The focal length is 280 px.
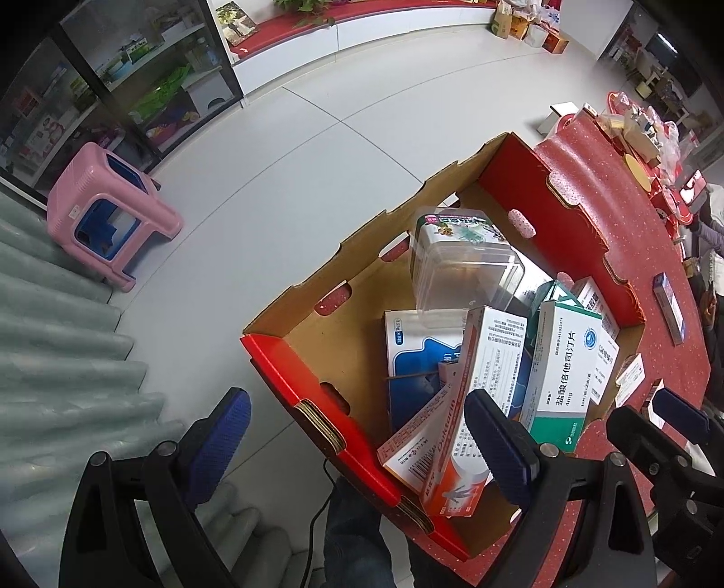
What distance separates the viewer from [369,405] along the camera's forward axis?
24.5 cm

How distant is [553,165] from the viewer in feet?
0.975

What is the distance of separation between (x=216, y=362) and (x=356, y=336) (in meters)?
0.715

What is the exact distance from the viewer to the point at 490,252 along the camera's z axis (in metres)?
0.171

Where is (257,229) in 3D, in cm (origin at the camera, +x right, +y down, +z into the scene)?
(-33.8, -27.5, 86.1)

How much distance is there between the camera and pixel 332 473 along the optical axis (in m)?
0.744

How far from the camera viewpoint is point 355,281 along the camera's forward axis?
260 mm

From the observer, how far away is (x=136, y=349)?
0.796m

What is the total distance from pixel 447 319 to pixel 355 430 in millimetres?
119

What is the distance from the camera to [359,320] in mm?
256

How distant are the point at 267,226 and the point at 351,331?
74.1 cm

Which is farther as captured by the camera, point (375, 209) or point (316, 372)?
point (375, 209)

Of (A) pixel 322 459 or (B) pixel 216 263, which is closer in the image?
(A) pixel 322 459

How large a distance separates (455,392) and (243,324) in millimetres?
774

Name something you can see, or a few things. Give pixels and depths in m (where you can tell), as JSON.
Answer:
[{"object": "orange-and-white carton", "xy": [446, 457], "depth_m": 0.142}, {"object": "clear plastic case", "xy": [457, 272]}]

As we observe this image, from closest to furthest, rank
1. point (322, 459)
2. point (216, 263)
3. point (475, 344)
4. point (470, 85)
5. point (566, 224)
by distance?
point (475, 344), point (566, 224), point (322, 459), point (216, 263), point (470, 85)

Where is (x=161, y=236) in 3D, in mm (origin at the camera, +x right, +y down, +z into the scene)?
(-773, -298, 864)

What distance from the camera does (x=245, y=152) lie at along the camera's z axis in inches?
36.07
